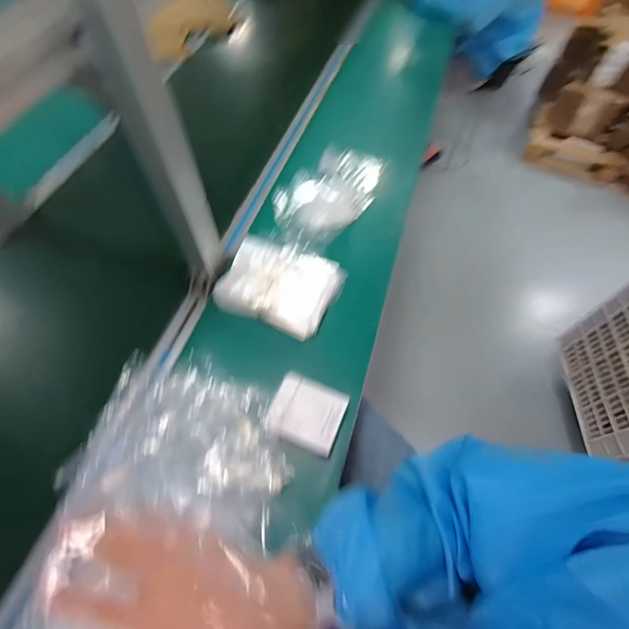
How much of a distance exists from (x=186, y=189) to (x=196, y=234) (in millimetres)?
73

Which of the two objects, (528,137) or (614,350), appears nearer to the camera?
(614,350)

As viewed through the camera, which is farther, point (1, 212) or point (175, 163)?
point (1, 212)

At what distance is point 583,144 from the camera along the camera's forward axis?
215.6 centimetres

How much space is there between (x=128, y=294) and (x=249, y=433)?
640 millimetres

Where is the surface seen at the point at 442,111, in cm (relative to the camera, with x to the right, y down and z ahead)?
(65.9, -104.7, 180.9)

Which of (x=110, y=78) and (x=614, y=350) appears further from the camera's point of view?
(x=614, y=350)

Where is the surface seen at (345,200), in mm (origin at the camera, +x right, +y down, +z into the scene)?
(66, -240, 738)

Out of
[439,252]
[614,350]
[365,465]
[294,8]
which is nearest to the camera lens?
[365,465]

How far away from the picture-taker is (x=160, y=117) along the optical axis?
0.384 meters

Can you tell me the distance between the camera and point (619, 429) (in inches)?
39.66

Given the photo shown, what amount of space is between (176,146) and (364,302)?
362 mm

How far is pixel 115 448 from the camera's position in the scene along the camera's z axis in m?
0.442

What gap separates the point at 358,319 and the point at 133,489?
1.310 ft

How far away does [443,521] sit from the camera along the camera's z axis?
35.6cm

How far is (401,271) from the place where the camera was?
271.2 cm

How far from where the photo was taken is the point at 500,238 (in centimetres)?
236.0

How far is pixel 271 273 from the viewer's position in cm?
60.3

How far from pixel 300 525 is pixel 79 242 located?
0.777 metres

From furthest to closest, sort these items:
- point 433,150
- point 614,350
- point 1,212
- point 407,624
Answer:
point 433,150, point 614,350, point 1,212, point 407,624

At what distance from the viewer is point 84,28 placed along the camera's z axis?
0.308 metres

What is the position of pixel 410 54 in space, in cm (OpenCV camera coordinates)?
(40.1, -109.0, 146.8)

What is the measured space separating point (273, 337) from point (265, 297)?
0.069 meters
